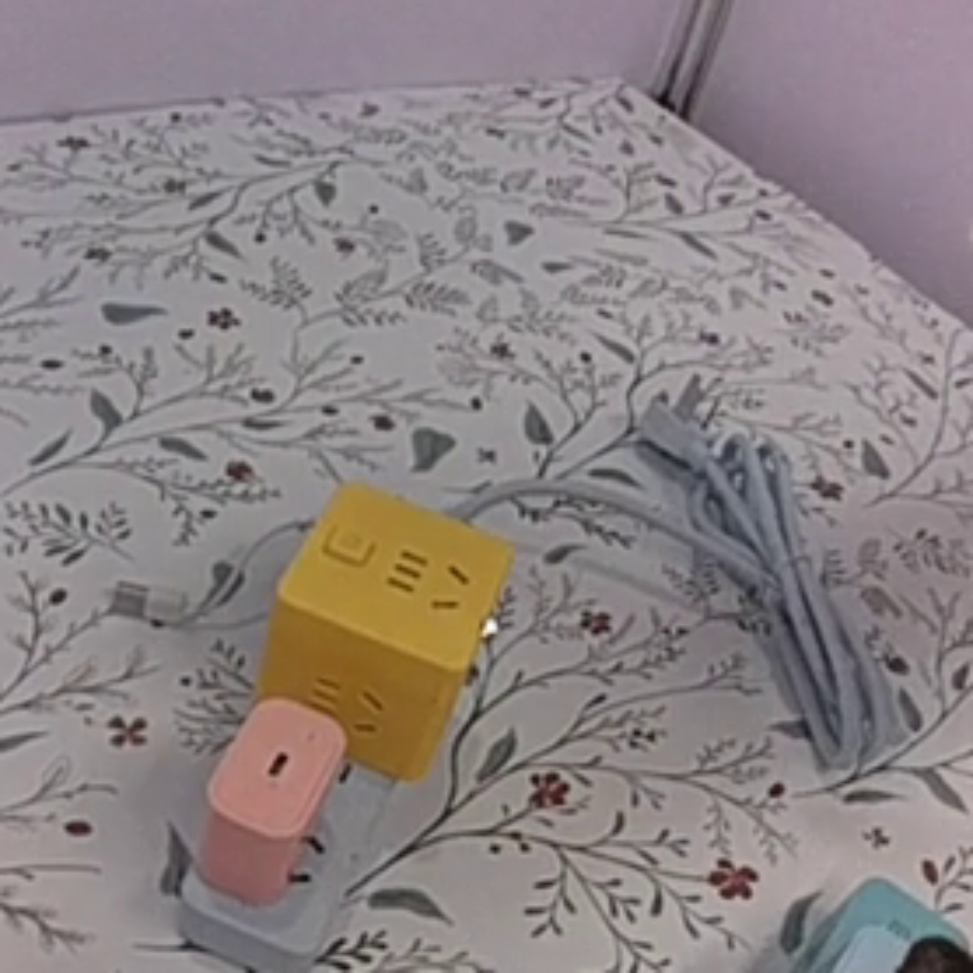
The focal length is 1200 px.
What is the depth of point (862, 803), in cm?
42.0
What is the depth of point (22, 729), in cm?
37.9
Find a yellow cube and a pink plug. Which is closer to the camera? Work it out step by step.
Yellow cube: pixel (383, 617), depth ≈ 33.6 cm
Pink plug: pixel (281, 810), depth ≈ 29.7 cm
Depths: 29.7 < 33.6
Closer to the camera: pink plug
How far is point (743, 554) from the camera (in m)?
0.510
